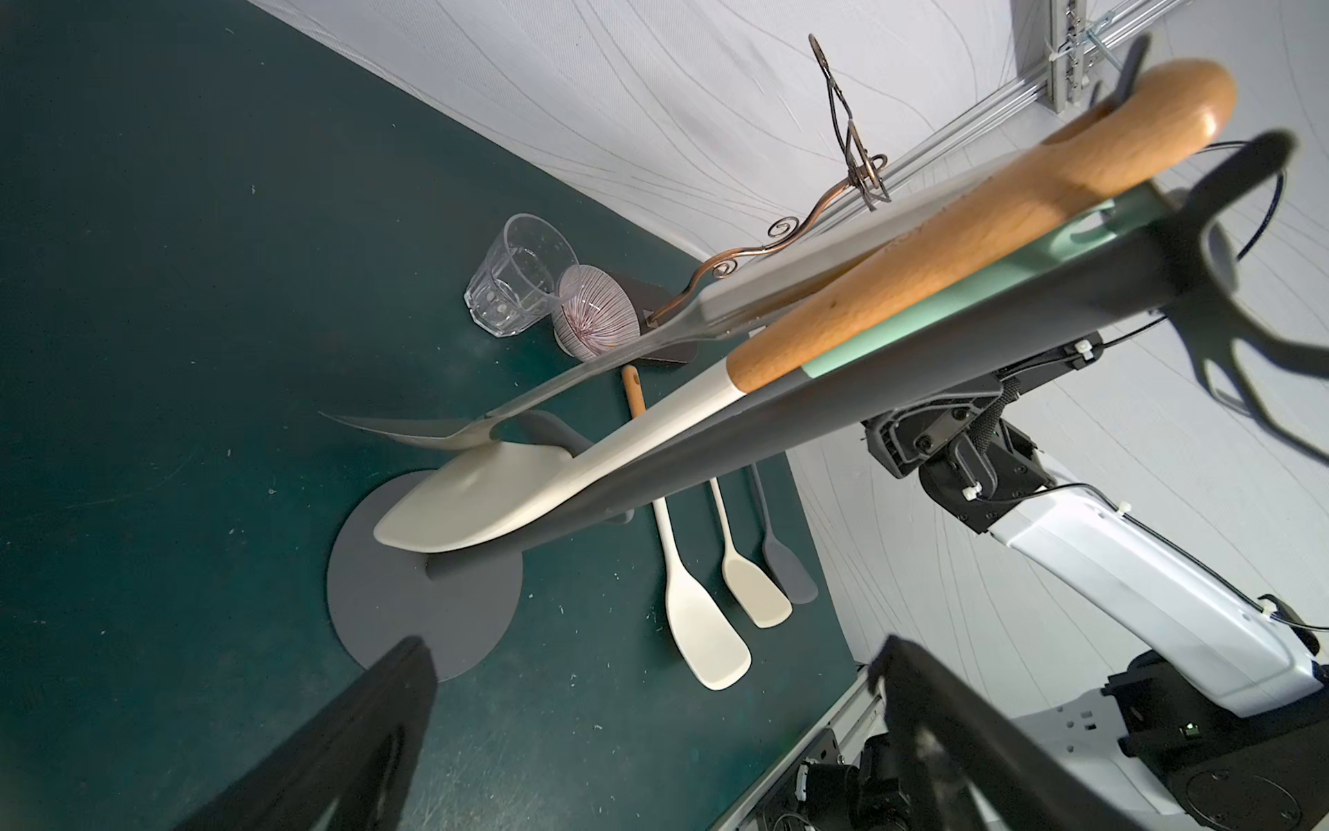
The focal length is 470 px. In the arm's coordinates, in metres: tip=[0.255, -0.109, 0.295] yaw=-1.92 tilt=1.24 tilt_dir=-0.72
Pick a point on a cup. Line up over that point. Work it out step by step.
Cup: at (509, 296)
Spot straight below the gripper: (284, 717)
Offset right in the image ≈ 0.042 m
Offset up in the image ≈ 0.297 m
Image right, in the arm's axes = (cos(yaw), sin(yaw)) = (cos(-1.92), sin(-1.92)) = (-0.342, -0.940)
Image up, in the arm's axes = (-sin(yaw), cos(yaw)) = (0.940, -0.342)
Move = offset right × image right + offset up × image up = 0.042 × (-0.342, -0.940) + 0.297 × (0.940, -0.342) = (0.265, -0.141) m
Goal = tip + move = (0.255, -0.109) + (0.265, -0.141) = (0.520, -0.250) m
Length of the move = √(0.265² + (-0.141)²) = 0.300 m
Lined up before moving (within 0.02 m)? 0.300 ≥ 0.02, so no
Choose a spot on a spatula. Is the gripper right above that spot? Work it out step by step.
Spatula: at (717, 656)
Spot straight below the gripper: (284, 717)
Offset right in the image ≈ 0.344 m
Offset up in the image ≈ 0.059 m
Image right, in the arm's axes = (cos(yaw), sin(yaw)) = (cos(-1.92), sin(-1.92)) = (-0.342, -0.940)
Image up, in the arm's axes = (-sin(yaw), cos(yaw)) = (0.940, -0.342)
Move = offset right × image right + offset up × image up = 0.344 × (-0.342, -0.940) + 0.059 × (0.940, -0.342) = (-0.062, -0.344) m
Goal = tip + move = (0.255, -0.109) + (-0.062, -0.344) = (0.193, -0.453) m
Length of the move = √((-0.062)² + (-0.344)²) = 0.350 m
Lined up (within 0.02 m)? 0.350 ≥ 0.02, so no
